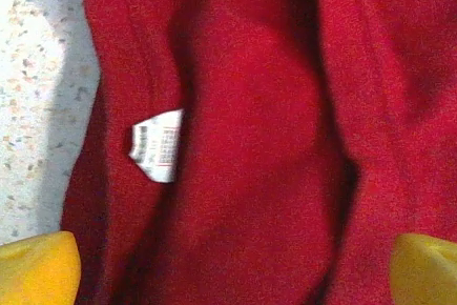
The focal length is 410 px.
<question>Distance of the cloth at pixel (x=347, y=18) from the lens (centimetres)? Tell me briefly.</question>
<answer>Roughly 15.1 cm from the viewpoint.</answer>
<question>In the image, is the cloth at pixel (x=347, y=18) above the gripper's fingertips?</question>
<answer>Yes.</answer>
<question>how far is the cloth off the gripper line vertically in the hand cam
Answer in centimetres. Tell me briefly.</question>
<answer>Looks like 3.3 cm up.</answer>
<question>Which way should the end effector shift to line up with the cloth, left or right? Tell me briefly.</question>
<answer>My answer: right.</answer>
